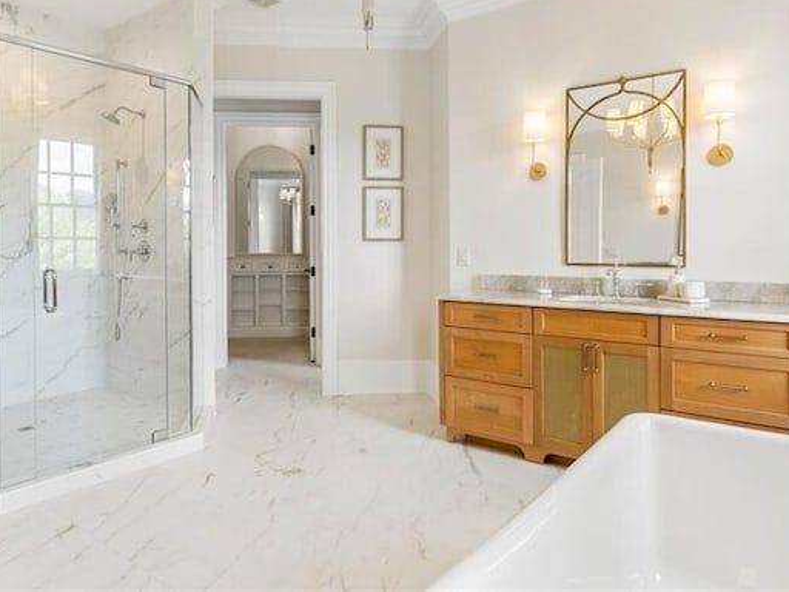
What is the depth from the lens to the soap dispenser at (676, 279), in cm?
275.8
